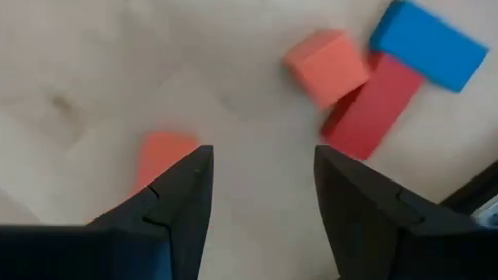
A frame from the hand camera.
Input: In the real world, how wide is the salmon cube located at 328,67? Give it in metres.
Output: 0.031 metres, roughly.
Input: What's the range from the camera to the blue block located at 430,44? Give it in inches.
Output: 7.1 inches or so.
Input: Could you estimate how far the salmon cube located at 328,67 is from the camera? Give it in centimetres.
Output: It's about 16.5 centimetres away.
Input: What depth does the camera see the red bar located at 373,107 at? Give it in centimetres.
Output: I'd estimate 18.9 centimetres.
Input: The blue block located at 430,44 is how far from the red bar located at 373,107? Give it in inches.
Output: Around 1.8 inches.
